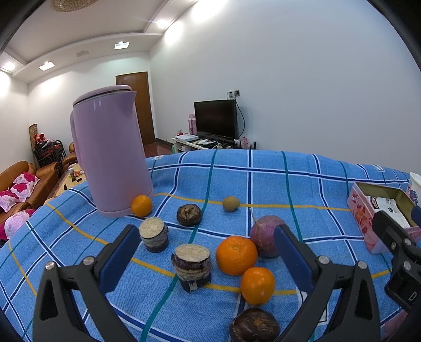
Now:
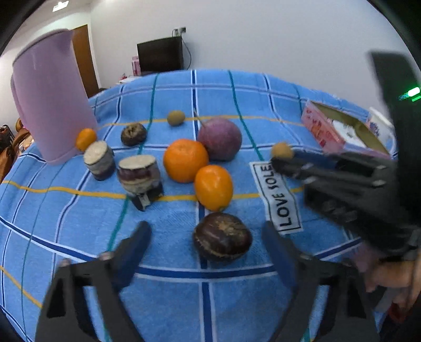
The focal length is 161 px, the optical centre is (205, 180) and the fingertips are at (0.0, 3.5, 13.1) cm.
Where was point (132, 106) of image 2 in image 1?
[189, 181]
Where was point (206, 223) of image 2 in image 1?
[244, 318]
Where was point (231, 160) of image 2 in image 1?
[277, 256]
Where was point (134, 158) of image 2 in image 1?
[189, 247]
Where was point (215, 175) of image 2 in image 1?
[261, 276]
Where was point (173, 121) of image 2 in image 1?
[228, 208]
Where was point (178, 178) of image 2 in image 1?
[226, 271]
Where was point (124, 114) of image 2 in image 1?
[180, 186]
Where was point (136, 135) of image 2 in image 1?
[192, 218]
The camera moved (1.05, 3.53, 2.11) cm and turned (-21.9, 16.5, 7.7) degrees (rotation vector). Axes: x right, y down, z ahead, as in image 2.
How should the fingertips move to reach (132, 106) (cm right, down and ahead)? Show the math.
Same point in image 1: (189, 181)
Lens distortion: too large to triangulate
Depth ≈ 26.1 cm
Right of the camera ≈ -14.0 cm
Down from the camera ≈ -13.9 cm
From the fingertips = (right, down, depth) - fingertips = (-14.0, -13.9, 26.1) - (0.0, 3.5, 13.1) = (-14.0, -17.4, 13.0) cm
Between the fingers? no
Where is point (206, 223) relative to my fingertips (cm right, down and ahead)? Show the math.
Same point in image 1: (244, 318)
Lens distortion: too large to triangulate
Depth ≈ 10.7 cm
Right of the camera = (x - centre x) * depth / focal length = (206 - 205) * 10.7 / 161 = 0.1 cm
Down from the camera = (y - centre y) * depth / focal length = (223 - 180) * 10.7 / 161 = 2.9 cm
From the fingertips = (right, down, depth) - fingertips = (0.1, 2.9, 10.7) - (0.0, 3.5, 13.1) = (0.1, -0.6, -2.4) cm
Between the fingers? maybe
